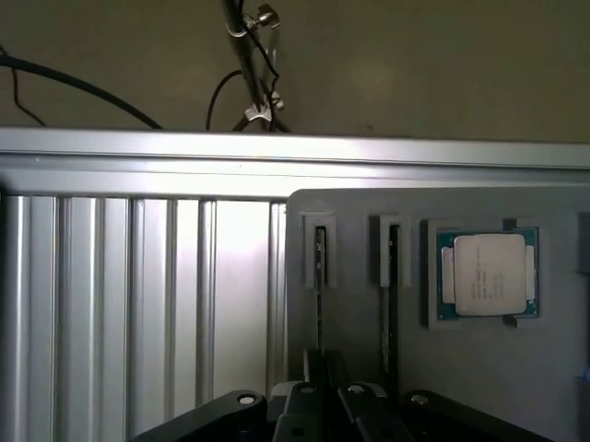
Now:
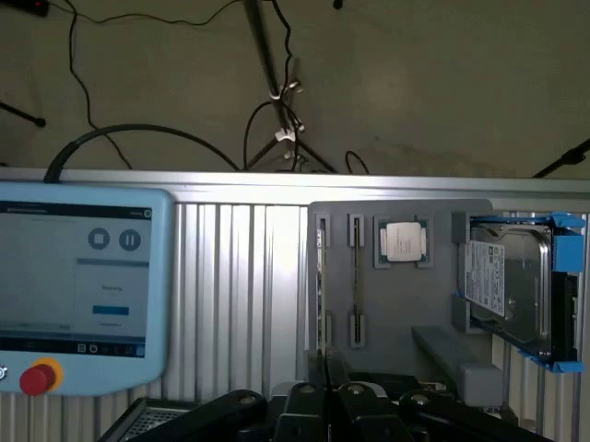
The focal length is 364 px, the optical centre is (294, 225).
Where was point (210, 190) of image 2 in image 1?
[86, 168]
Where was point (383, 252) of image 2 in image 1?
[446, 298]
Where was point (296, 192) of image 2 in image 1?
[263, 174]
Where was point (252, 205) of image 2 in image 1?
[171, 199]
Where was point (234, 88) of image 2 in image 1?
[198, 65]
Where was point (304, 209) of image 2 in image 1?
[280, 207]
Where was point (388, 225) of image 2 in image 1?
[458, 239]
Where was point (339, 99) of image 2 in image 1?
[325, 80]
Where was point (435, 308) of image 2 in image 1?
[547, 408]
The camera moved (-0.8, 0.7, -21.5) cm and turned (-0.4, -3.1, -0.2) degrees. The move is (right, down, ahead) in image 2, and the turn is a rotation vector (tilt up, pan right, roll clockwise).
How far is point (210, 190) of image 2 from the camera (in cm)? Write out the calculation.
In image 1: (86, 168)
Lens distortion: small
With the camera's turn undone = (86, 168) rotated by (0.4, 3.1, 0.2) degrees = (111, 166)
Shift in x = 111 − 210 = -99 px
Pixels from centre = 111 − 294 = -183 px
Depth = (focal length × move right − pixels from centre × move ahead) / shift = (364 × (-0.8) − (-183) × (-21.5)) / (-99) = (-291.2 − 3934.5) / (-99) = -4225.7 / (-99) = 42.7 cm
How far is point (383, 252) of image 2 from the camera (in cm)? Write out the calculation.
In image 1: (446, 298)
Lens distortion: small
With the camera's turn undone = (446, 298) rotated by (0.4, 3.1, 0.2) degrees = (469, 298)
Shift in x = 469 − 383 = 86 px
Pixels from centre = 469 − 294 = 175 px
Depth = (focal length × move right − pixels from centre × move ahead) / shift = (364 × (-0.8) − 175 × (-21.5)) / 86 = (-291.2 − (-3762.5)) / 86 = 3471.3 / 86 = 40.4 cm
